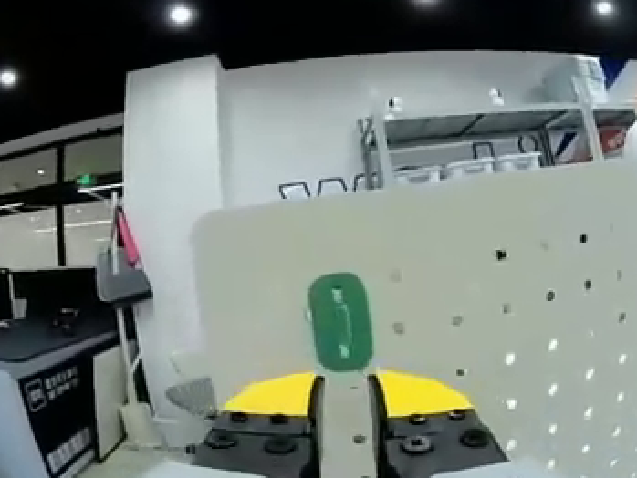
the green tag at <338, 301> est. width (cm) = 2.5
